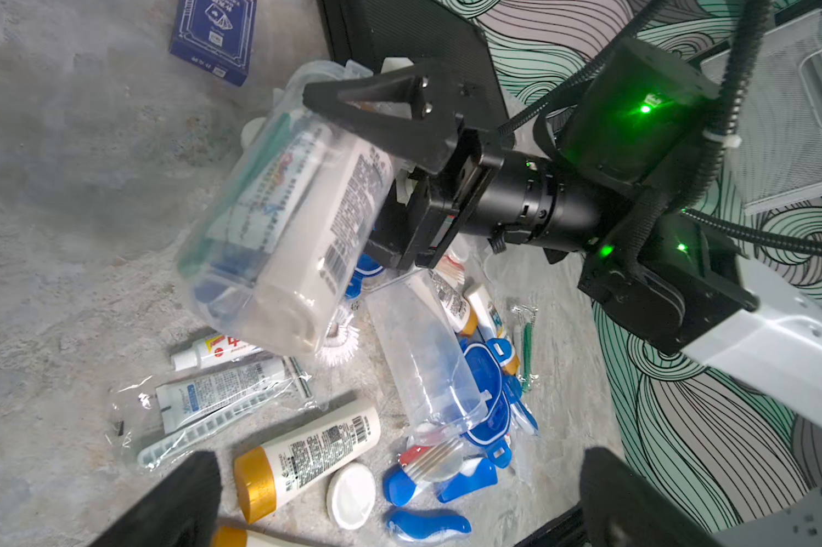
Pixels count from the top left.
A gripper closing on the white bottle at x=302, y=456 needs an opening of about 4.2cm.
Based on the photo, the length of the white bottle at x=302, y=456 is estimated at 12.0cm.
